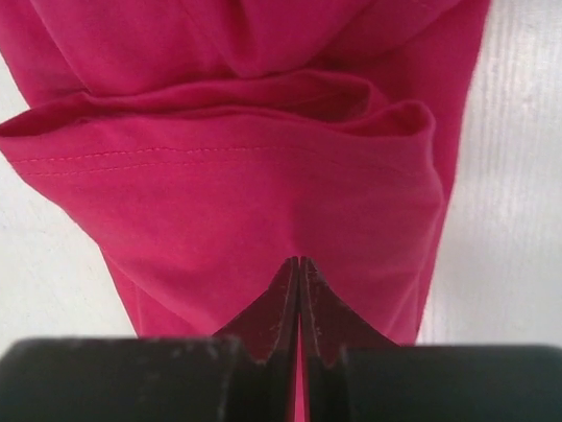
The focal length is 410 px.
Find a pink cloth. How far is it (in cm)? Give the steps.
Pixel: (230, 119)
Edges: (3, 152), (456, 152)
Size in the image = 456 - 3 = 453 px
Actual size ~ 16.0 cm
Distance = focal length * actual size / size in the image = 410 * 16.0 / 453 = 14.5 cm
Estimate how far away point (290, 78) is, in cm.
12.7
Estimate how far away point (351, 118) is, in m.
0.130
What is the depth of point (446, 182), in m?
0.147
